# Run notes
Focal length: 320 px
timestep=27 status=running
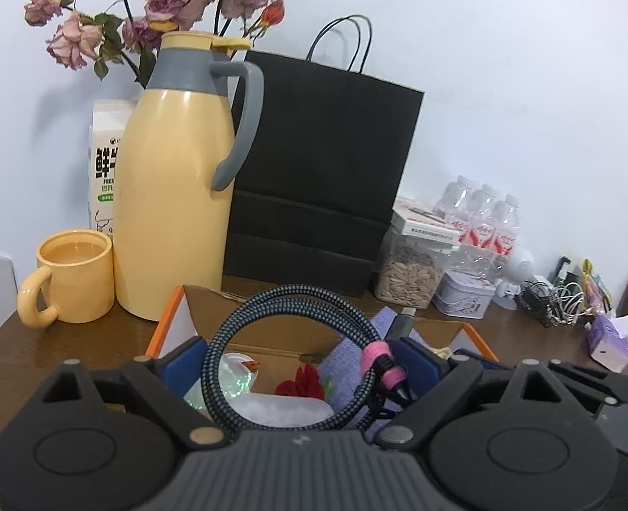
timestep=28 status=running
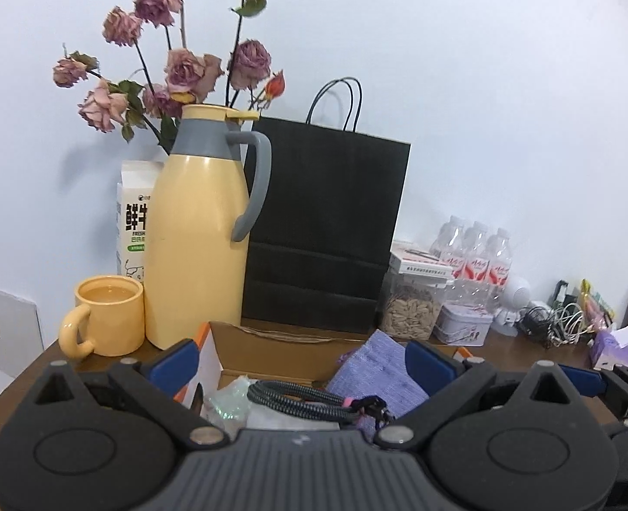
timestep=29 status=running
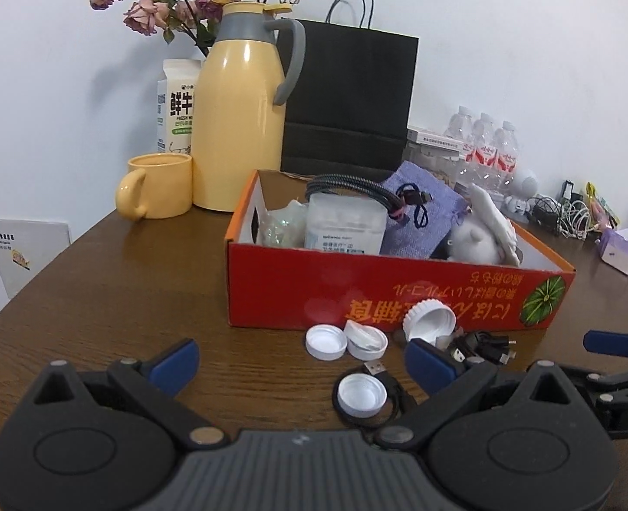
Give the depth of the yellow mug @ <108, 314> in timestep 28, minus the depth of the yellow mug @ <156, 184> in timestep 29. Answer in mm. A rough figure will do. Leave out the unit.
-62
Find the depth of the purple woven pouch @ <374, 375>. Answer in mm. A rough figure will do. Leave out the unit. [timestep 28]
284
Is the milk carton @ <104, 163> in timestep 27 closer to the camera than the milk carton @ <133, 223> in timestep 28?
yep
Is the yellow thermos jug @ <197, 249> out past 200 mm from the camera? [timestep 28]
yep
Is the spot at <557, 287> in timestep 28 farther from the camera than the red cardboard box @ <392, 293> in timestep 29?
yep
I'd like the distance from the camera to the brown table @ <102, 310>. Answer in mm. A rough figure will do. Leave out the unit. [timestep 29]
228
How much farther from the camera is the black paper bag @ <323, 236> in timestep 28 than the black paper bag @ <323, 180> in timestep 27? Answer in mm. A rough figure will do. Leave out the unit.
71
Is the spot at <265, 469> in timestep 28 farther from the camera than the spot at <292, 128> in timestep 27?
nope
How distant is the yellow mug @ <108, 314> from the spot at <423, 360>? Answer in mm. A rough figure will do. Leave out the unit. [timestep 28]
355
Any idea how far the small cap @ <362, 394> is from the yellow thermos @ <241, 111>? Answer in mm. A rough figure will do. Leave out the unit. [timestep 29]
370
